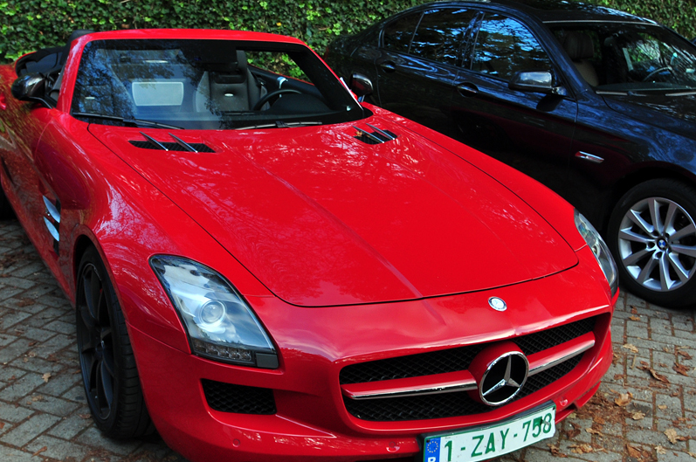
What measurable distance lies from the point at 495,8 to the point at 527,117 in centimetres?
108

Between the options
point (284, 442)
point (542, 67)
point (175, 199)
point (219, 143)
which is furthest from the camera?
point (542, 67)

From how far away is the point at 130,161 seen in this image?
125 inches

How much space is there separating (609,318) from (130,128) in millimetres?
2326

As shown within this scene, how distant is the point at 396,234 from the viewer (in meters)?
2.88

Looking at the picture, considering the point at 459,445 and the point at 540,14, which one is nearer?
the point at 459,445

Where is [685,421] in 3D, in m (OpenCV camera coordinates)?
(1.55, 0.88, 3.39)

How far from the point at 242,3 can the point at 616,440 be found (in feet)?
23.7

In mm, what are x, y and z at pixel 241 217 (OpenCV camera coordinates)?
(-407, -53, 2827)

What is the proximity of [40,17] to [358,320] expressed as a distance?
6.97 meters

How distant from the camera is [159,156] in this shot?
325 centimetres

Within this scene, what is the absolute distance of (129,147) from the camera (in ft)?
10.9

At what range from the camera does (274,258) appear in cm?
261

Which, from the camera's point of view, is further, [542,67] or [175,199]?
[542,67]

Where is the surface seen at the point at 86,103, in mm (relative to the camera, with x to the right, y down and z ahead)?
(-1303, -633, 3693)

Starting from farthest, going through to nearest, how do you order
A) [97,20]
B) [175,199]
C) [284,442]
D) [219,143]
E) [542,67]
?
[97,20]
[542,67]
[219,143]
[175,199]
[284,442]

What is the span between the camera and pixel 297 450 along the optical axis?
2395 mm

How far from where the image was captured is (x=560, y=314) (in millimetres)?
2699

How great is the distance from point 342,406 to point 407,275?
0.54m

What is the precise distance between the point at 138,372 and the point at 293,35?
7412 millimetres

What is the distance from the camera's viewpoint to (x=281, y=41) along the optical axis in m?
4.44

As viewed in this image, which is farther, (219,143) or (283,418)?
(219,143)

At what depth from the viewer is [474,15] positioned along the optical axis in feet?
19.5
